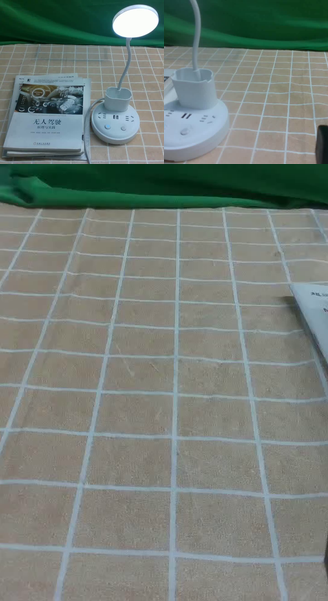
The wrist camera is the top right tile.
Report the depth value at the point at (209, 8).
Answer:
Close to 26.5 inches.
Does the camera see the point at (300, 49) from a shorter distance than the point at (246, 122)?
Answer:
No
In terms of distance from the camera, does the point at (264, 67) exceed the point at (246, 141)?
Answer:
Yes
